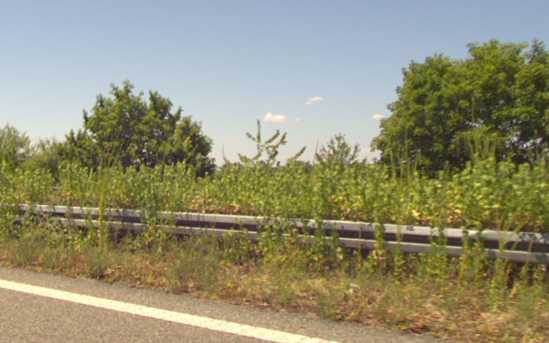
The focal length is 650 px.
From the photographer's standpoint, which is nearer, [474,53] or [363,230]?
[363,230]

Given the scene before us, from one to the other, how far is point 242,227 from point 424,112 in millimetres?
24763

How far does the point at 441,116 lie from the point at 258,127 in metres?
10.5

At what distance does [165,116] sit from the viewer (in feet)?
150

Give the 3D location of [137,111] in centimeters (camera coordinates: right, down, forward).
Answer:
(-932, -400, 4371)

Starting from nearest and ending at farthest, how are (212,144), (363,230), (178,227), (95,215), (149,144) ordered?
1. (363,230)
2. (178,227)
3. (95,215)
4. (149,144)
5. (212,144)

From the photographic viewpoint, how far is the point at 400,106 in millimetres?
32734

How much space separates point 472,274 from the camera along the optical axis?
7077mm

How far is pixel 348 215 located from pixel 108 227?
3615 millimetres

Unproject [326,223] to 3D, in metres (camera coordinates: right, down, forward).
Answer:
(0.57, 0.58, 8.00)

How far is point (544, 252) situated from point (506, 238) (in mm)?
335

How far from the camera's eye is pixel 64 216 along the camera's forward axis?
10254 mm

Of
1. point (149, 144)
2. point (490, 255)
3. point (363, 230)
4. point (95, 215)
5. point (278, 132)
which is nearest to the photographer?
point (490, 255)

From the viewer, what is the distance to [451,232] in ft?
23.6

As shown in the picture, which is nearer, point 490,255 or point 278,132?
point 490,255

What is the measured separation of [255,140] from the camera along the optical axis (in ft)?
124

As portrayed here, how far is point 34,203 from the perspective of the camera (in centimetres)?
1039

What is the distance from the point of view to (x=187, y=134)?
44.0 metres

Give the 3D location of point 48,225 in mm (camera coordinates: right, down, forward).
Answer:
(-3634, 861, 10089)

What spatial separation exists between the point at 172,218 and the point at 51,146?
39686 mm

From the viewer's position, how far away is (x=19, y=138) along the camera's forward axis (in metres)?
49.5

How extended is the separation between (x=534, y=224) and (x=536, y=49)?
88.1ft
